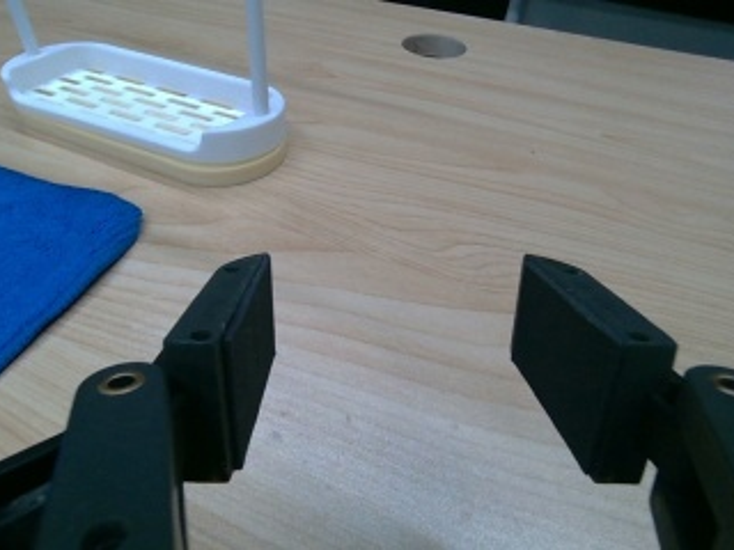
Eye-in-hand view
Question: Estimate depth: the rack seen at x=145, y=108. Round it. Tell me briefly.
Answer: 27 cm or so.

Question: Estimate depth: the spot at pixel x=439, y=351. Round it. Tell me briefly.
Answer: 18 cm or so.

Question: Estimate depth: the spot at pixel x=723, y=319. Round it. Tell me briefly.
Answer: 20 cm or so.

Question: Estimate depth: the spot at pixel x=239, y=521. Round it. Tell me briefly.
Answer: 13 cm or so.

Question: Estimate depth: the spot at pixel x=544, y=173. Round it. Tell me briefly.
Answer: 27 cm or so.

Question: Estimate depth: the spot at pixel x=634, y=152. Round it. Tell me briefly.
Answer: 29 cm or so.

